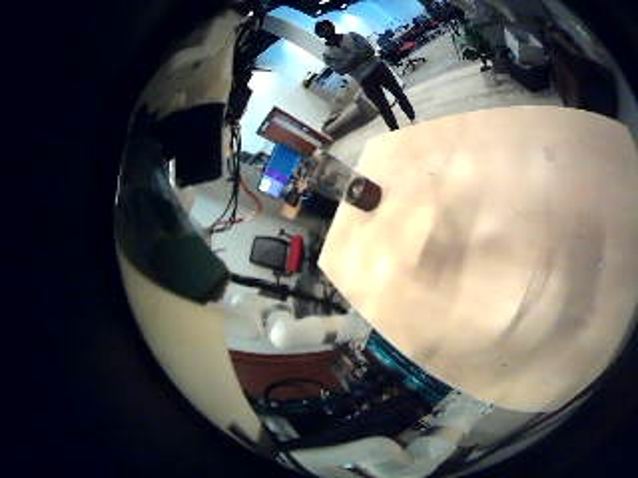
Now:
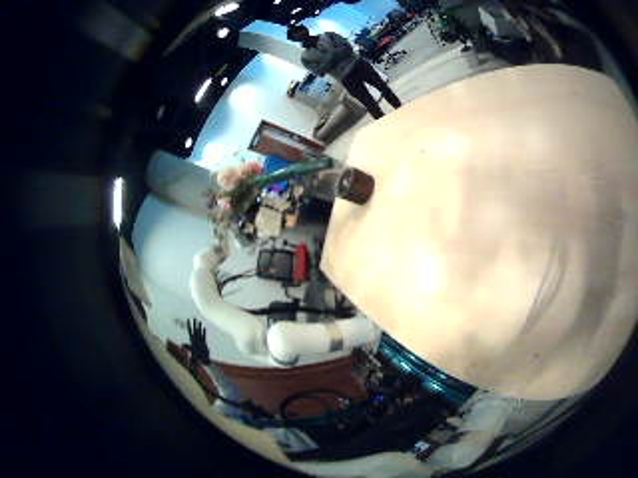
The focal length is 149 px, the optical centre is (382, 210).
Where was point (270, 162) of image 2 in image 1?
[277, 150]
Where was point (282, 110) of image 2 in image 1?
[295, 99]
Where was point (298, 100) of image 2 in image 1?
[312, 91]
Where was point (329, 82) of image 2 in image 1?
[347, 79]
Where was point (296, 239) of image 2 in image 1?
[292, 231]
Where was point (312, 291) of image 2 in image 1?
[302, 283]
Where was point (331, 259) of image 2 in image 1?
[331, 258]
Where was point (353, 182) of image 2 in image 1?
[363, 191]
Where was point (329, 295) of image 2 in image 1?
[319, 289]
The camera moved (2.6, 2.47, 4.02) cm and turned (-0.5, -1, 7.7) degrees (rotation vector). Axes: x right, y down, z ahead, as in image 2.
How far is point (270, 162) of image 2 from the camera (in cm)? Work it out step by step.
Same point in image 1: (277, 150)
Lens distortion: too large to triangulate
Depth ≈ 151.5 cm
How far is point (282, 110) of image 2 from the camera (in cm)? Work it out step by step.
Same point in image 1: (295, 99)
Lens distortion: too large to triangulate
Depth ≈ 300.2 cm
